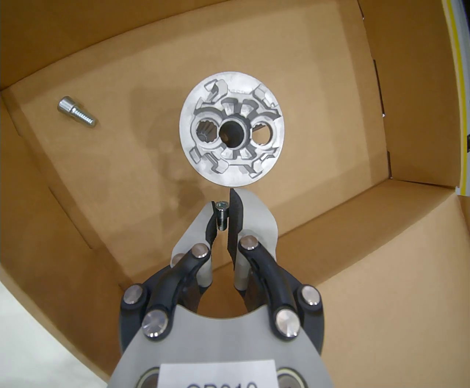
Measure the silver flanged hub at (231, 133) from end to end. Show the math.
Physical span ≈ 6.1 cm
Edge pixels: (231, 71), (231, 186)
Span in the image = 186 − 71 = 115 px
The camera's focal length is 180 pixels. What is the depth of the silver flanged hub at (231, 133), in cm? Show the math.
Distance = focal length × physical span ÷ span in the image = 180 × 6.1 ÷ 115 = 9.5 cm
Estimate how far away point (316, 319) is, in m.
0.061
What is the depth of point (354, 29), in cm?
14.7
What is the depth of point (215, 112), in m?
0.090
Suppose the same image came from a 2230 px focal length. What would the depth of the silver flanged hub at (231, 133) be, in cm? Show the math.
Distance = focal length × physical span ÷ span in the image = 2230 × 6.1 ÷ 115 = 118.3 cm
